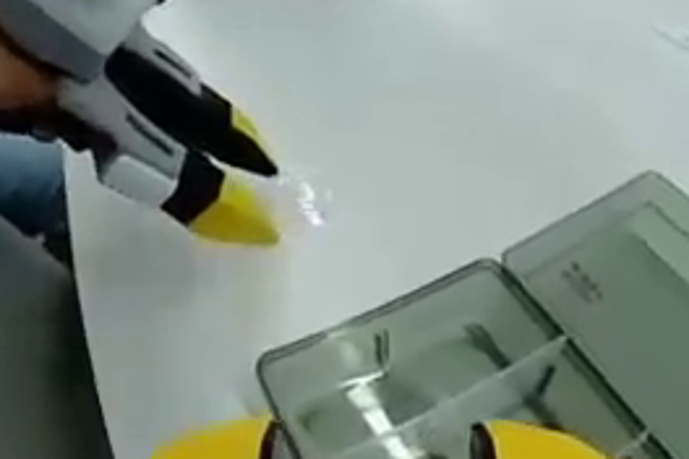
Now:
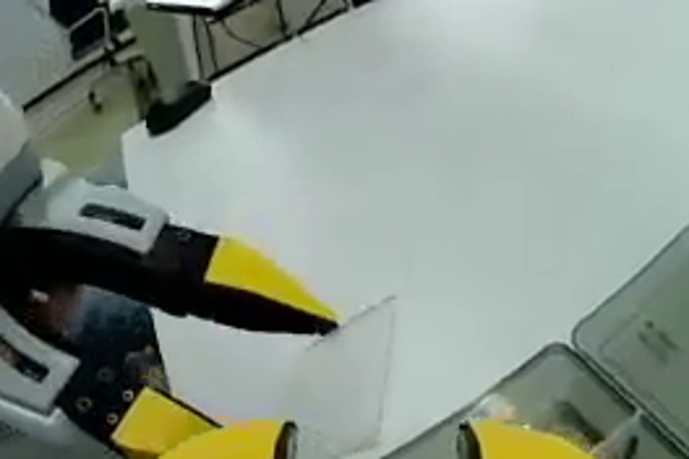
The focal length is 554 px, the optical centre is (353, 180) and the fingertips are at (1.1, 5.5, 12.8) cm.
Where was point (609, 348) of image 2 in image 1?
[535, 277]
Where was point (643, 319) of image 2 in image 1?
[570, 259]
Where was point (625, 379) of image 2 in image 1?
[549, 308]
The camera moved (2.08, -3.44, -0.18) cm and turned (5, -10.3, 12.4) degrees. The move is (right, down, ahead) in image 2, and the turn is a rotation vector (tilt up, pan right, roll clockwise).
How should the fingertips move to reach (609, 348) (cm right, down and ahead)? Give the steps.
Same point in image 1: (535, 277)
Lens distortion: too large to triangulate
Depth ≈ 22.5 cm
Right of the camera ≈ 11.7 cm
Down from the camera ≈ 7.7 cm
Offset = (right, down, depth) − fingertips = (11.7, 7.7, 22.5) − (1.1, 5.5, 12.8) = (10.6, 2.2, 9.7) cm
Is that point where the fingertips would close? no
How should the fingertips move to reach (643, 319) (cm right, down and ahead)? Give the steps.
Same point in image 1: (570, 259)
Lens distortion: too large to triangulate
Depth ≈ 22.9 cm
Right of the camera ≈ 13.6 cm
Down from the camera ≈ 6.6 cm
Offset = (right, down, depth) − fingertips = (13.6, 6.6, 22.9) − (1.1, 5.5, 12.8) = (12.5, 1.1, 10.1) cm
Is that point where the fingertips would close? no
